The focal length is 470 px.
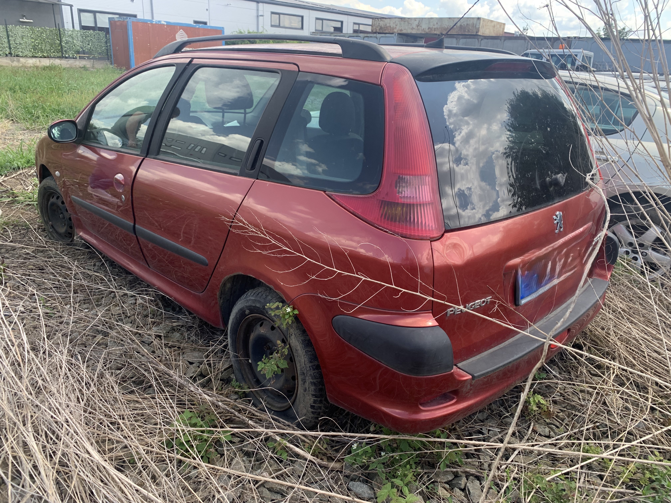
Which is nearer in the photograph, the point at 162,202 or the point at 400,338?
the point at 400,338

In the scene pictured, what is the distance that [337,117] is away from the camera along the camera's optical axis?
2.08 meters

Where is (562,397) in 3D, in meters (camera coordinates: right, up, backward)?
(1.29, -0.83, -2.67)

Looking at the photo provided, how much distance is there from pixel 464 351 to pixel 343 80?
1.25 meters

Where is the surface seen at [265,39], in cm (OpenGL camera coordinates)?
(-42, 128, -284)

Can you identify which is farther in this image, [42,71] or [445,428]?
[42,71]

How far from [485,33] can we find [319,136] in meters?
14.7

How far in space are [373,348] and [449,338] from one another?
0.29 metres

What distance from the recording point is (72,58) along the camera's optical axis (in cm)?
2689

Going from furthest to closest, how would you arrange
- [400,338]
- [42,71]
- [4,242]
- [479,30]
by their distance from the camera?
[42,71] → [479,30] → [4,242] → [400,338]

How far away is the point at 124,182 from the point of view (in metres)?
3.02

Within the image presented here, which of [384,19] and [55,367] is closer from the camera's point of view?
[55,367]

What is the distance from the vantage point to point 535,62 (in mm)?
2383

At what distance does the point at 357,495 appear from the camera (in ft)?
6.71

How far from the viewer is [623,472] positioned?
2152 millimetres

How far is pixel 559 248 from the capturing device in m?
2.19

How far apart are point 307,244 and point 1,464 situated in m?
1.49

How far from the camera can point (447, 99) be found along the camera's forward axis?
1.91 meters

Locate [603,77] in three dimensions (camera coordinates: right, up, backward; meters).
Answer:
(2.22, 1.45, -3.90)

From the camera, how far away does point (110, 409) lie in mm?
2289

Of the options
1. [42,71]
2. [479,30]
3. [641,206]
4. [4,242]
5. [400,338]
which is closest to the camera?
[400,338]

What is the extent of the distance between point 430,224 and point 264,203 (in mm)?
808

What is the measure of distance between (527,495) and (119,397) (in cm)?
198
